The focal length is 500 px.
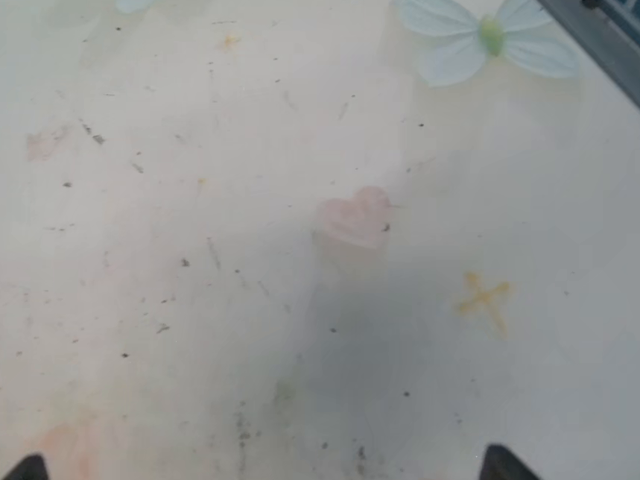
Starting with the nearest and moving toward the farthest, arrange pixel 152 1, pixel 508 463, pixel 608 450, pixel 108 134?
pixel 508 463, pixel 608 450, pixel 108 134, pixel 152 1

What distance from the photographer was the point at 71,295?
0.240 meters

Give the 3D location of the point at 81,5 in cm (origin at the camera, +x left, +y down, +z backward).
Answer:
(17.6, -16.1, -33.4)

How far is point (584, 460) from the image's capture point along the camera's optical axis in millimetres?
206

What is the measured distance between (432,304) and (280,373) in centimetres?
7.2

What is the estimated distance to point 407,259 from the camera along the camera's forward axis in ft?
0.793

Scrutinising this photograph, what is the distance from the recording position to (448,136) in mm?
270

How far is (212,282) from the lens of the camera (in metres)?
0.240

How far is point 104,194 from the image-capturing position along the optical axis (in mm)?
264

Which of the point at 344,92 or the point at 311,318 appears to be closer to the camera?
the point at 311,318

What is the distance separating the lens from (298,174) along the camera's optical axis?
0.865 feet

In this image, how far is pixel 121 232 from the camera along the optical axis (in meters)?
0.254

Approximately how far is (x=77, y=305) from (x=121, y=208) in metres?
0.053

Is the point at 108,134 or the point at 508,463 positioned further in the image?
the point at 108,134

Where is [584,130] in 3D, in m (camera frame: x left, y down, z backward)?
(-0.130, -0.053, -0.267)

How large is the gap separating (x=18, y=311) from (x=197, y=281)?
0.093 metres

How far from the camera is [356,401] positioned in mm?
217

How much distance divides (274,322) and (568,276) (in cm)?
12.9

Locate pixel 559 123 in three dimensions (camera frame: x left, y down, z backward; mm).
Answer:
(-119, -57, -270)

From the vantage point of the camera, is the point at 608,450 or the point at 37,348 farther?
the point at 37,348

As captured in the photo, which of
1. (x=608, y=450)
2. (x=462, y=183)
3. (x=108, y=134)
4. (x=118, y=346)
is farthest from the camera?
(x=108, y=134)

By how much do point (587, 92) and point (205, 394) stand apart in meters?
0.239

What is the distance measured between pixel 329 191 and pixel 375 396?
0.307 feet
